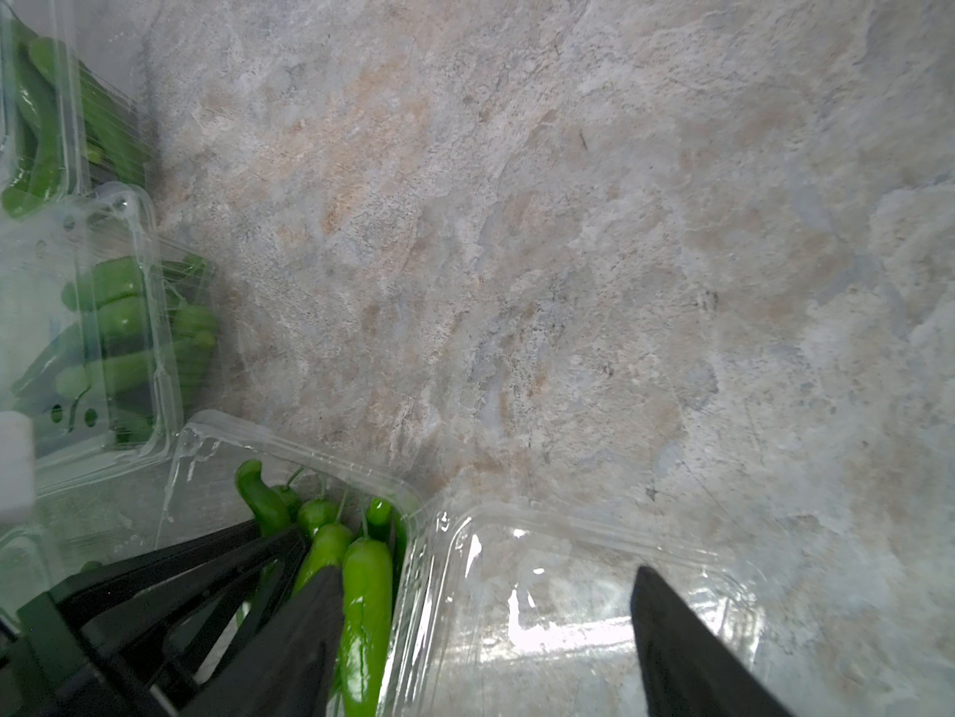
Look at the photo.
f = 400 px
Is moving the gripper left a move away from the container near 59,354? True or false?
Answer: False.
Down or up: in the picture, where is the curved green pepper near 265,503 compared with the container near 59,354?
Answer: Down.
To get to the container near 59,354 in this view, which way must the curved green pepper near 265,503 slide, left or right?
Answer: Left.
